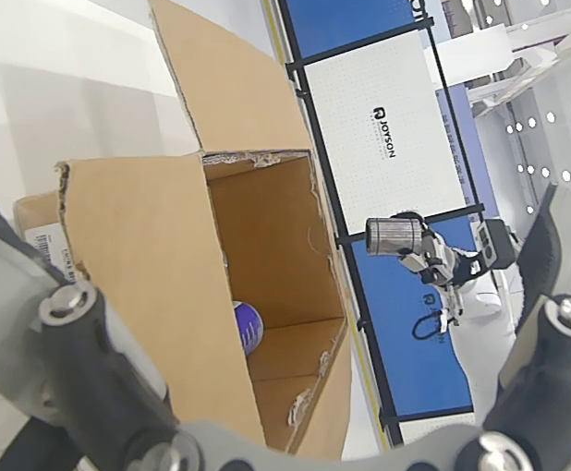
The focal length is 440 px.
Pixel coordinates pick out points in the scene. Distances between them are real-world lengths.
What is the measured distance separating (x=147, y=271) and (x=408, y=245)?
0.456 m

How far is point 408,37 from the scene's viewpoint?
291.9 centimetres

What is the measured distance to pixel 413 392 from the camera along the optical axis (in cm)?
341.1

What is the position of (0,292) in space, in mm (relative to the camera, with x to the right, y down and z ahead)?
(-52, 10, 87)

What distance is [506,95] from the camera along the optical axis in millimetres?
5966

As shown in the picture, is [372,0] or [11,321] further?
[372,0]

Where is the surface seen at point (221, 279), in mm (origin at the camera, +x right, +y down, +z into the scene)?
(-41, 27, 295)

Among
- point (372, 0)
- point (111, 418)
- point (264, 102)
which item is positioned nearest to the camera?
point (111, 418)

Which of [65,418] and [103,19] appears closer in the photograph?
[65,418]

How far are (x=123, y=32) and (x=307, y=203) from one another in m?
0.302

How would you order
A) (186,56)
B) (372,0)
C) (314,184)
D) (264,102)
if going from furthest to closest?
(372,0)
(314,184)
(264,102)
(186,56)

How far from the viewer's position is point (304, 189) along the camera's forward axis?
22.96 inches

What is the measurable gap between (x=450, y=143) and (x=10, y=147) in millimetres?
3006

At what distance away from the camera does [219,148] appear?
32.3cm

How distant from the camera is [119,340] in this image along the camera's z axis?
8.7 centimetres

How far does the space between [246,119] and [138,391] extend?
32.7 centimetres

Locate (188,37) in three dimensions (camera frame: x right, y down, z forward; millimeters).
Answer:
(-73, -147, 321)

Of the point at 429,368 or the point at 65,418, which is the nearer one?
the point at 65,418

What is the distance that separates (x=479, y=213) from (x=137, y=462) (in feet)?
10.993

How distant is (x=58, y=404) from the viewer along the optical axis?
0.080m

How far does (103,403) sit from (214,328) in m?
0.201

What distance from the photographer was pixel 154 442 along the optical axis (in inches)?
2.90

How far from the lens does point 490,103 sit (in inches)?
237.55
